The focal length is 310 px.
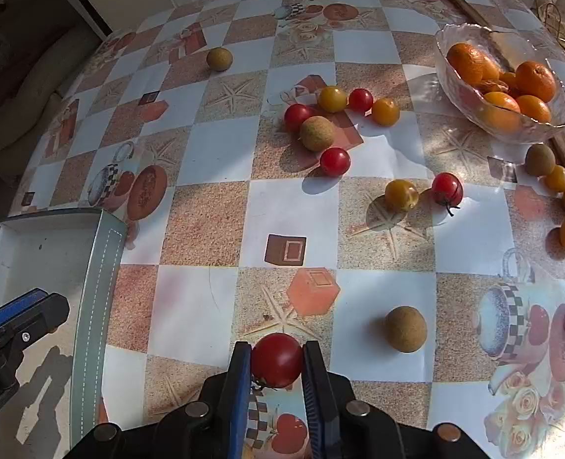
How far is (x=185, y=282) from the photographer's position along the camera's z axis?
0.201 meters

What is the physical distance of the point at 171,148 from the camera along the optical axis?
255 mm

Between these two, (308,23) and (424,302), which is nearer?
(424,302)

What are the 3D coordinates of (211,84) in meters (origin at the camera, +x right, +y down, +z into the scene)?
(-0.070, -0.150, 0.280)

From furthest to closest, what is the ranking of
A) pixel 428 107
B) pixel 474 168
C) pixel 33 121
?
1. pixel 33 121
2. pixel 428 107
3. pixel 474 168

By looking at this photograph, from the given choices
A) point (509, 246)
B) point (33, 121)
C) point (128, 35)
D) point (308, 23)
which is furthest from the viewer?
point (33, 121)

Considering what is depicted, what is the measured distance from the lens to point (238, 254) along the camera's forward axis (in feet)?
0.659

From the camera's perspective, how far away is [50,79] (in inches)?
27.20

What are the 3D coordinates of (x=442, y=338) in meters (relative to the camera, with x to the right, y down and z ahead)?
(0.095, 0.061, 0.153)

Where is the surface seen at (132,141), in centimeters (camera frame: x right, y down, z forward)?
(-15.0, -9.4, 27.5)

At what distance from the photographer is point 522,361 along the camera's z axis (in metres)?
0.134

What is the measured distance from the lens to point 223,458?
0.194ft

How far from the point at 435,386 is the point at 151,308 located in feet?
0.645

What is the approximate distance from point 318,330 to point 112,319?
0.518 ft

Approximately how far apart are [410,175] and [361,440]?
0.178m

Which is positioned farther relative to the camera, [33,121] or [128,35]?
[33,121]

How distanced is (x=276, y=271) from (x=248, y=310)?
31mm

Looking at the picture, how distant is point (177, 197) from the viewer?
23.1 centimetres

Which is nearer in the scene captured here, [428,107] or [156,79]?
[428,107]

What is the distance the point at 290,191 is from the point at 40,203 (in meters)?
0.309

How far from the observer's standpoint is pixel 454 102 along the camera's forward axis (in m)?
0.197

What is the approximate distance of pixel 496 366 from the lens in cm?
13.8

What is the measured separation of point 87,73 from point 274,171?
0.413 m
